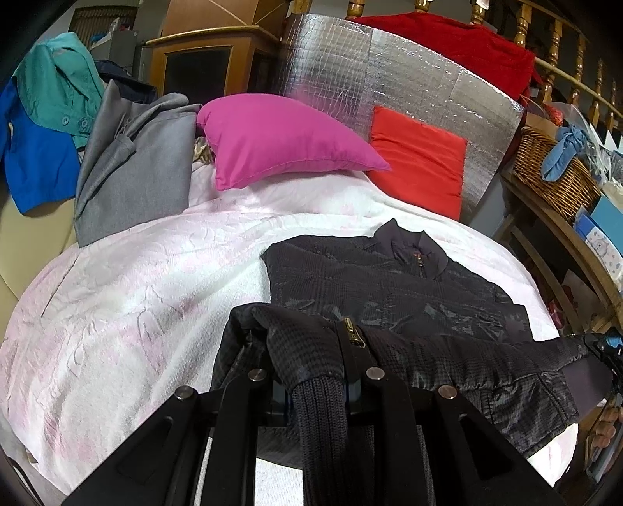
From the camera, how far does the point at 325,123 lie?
44.8 cm

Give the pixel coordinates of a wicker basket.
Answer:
[574, 189]

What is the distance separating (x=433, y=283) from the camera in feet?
1.097

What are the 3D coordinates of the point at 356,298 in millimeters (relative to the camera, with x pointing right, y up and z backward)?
(54, -37, -278)

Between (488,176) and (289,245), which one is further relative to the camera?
(488,176)

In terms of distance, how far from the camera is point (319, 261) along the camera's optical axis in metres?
0.327

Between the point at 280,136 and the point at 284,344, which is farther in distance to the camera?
the point at 280,136

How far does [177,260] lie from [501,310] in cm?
56.2

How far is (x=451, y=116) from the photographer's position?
68.9 cm

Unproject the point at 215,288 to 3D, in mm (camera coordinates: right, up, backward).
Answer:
(-128, -28, -303)

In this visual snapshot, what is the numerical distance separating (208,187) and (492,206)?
1228 millimetres

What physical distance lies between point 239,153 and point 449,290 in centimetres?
41.0

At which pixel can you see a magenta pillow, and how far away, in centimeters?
(280, 140), 37.8 centimeters

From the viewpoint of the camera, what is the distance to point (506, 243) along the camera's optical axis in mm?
940

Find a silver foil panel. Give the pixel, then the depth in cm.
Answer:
(350, 65), 64.5 cm

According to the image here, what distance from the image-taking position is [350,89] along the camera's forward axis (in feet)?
2.342

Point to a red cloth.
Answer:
(447, 42)

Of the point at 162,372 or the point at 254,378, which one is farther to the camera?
the point at 162,372

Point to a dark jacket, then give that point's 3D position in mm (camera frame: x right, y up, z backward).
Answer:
[389,288], at (104, -28, -304)

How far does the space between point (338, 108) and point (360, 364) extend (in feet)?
3.137

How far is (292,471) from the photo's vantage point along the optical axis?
0.541 feet

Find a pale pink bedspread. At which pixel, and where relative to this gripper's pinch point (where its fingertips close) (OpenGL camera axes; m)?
(116,311), offset (-0.259, -0.024, -0.106)

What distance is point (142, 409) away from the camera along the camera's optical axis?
0.169m
